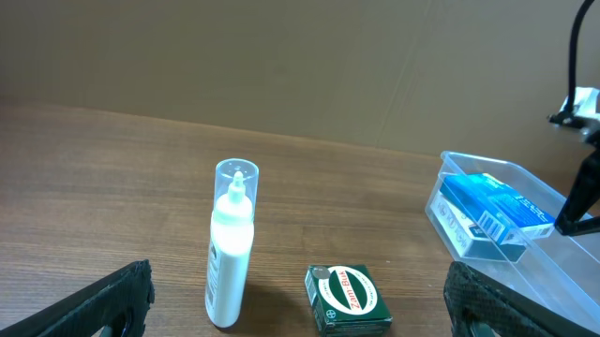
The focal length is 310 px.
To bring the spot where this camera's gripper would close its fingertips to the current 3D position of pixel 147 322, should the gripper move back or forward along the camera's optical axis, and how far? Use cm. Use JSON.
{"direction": "forward", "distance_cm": 15.0}

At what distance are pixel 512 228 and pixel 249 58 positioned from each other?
0.47 meters

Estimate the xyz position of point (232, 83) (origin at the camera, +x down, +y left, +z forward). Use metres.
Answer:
(-0.158, 0.127, 0.561)

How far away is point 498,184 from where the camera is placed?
1.398 ft

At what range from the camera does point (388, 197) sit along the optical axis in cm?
49.2

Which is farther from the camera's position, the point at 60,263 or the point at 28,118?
the point at 28,118

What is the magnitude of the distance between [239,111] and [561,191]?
70.5 cm

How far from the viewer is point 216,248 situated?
211 millimetres

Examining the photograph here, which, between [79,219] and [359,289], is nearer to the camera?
[359,289]

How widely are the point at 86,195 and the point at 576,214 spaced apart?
53.5 cm

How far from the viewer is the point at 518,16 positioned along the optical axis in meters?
0.55

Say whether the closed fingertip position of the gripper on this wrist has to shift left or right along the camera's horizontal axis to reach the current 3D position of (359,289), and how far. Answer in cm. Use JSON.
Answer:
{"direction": "right", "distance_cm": 5.6}

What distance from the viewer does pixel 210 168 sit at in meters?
0.46

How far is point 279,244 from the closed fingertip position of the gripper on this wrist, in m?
0.26

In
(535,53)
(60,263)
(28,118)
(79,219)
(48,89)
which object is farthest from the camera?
(535,53)

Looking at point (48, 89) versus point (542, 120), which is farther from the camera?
point (542, 120)

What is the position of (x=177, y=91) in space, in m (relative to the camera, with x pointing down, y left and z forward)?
(-0.144, 0.227, 0.559)

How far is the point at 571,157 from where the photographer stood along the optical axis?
729 mm

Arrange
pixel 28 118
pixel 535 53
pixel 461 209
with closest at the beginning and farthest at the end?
pixel 461 209 → pixel 28 118 → pixel 535 53

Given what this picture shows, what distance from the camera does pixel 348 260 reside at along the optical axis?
1.155 ft

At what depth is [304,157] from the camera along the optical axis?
554 millimetres

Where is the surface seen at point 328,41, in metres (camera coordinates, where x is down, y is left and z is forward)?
(-0.228, -0.049, 0.540)

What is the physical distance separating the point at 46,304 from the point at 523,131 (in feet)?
2.79

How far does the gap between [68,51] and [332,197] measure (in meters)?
0.50

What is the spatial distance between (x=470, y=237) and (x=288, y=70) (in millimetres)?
399

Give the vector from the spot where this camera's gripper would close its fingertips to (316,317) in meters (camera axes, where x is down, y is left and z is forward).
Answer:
(0.100, -0.015, 0.177)

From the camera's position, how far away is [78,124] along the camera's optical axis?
49.9 centimetres
